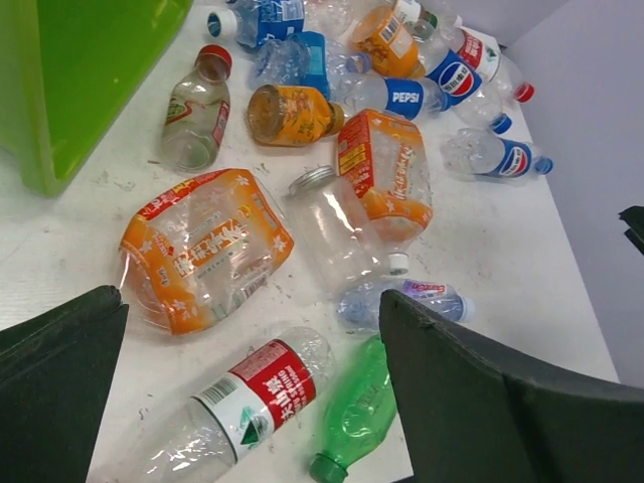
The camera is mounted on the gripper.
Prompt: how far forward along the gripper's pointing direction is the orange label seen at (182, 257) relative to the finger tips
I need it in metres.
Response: 0.147 m forward.

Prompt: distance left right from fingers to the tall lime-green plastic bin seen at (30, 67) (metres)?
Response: Should be 0.118 m left.

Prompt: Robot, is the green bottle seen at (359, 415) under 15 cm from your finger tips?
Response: no

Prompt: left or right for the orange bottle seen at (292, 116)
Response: Right!

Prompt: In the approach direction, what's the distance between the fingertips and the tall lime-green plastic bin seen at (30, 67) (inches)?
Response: 5.2 in ahead.

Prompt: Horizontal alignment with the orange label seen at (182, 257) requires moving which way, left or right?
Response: I'm going with left.

